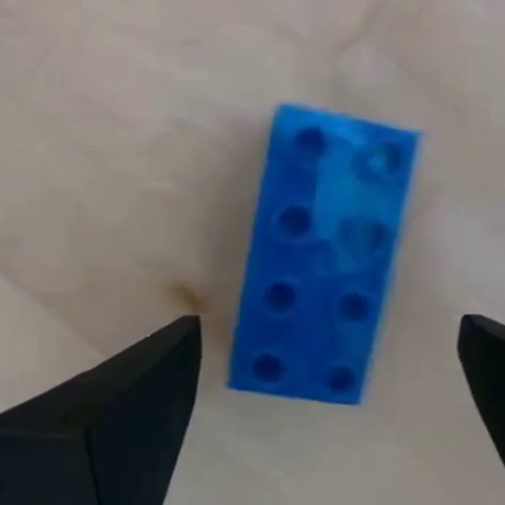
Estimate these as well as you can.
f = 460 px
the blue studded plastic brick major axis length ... 64mm
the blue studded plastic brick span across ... 32mm
